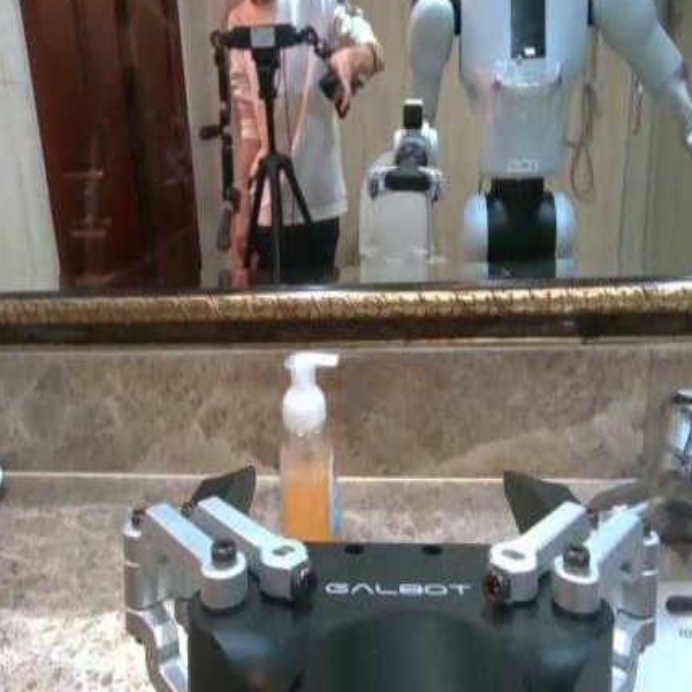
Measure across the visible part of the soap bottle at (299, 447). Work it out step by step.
True span ~ 4.6 cm
Endpoints: (282, 447), (332, 447)
Span in pixels = 332 - 282 = 50 px
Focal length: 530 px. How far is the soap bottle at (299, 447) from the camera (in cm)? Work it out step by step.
Depth = focal length * true span / span in pixels = 530 * 4.6 / 50 = 48.8 cm
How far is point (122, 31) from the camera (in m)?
1.830
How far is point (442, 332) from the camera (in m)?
0.569
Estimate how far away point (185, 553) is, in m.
0.130
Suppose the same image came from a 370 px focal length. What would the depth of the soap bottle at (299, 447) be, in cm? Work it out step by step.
Depth = focal length * true span / span in pixels = 370 * 4.6 / 50 = 34.0 cm
